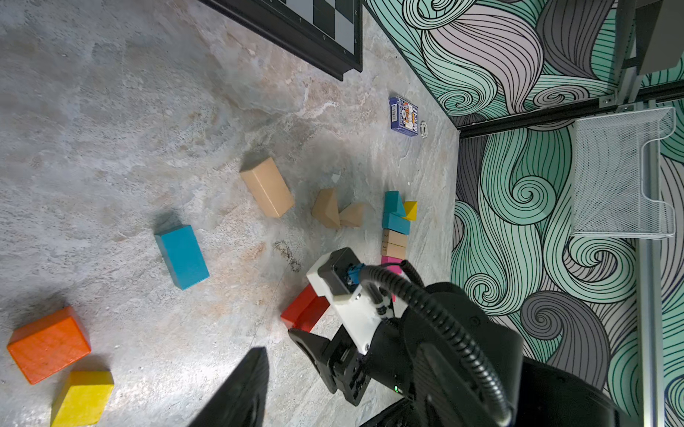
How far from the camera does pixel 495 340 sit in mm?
175

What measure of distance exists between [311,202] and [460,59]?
20.55 inches

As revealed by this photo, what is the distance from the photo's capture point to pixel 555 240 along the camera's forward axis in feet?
2.253

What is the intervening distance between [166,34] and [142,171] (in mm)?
124

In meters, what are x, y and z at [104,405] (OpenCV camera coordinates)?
(-0.176, 0.133, 0.183)

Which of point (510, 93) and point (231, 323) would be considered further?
point (510, 93)

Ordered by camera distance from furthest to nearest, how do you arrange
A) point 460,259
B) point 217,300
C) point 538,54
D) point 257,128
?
point 460,259
point 538,54
point 257,128
point 217,300

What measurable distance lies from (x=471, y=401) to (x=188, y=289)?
25.9 centimetres

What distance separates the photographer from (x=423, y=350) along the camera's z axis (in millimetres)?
88

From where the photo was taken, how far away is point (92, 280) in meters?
0.195

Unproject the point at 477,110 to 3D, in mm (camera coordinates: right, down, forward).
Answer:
(422, -300, 786)

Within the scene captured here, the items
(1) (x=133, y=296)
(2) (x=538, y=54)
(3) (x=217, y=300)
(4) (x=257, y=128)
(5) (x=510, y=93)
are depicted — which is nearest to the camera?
(1) (x=133, y=296)

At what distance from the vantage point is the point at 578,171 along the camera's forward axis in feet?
2.007

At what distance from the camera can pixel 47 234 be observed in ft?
0.585

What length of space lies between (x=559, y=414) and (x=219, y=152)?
36.5 cm

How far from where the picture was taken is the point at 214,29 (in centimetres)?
26.3

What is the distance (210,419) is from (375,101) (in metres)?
0.497

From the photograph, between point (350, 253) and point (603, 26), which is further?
point (603, 26)

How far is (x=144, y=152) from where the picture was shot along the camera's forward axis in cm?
22.0

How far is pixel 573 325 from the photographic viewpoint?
64.0 centimetres

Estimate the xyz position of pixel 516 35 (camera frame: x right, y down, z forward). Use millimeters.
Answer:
(363, -348, 526)

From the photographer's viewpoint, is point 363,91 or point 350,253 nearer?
point 350,253

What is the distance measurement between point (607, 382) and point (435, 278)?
0.433m
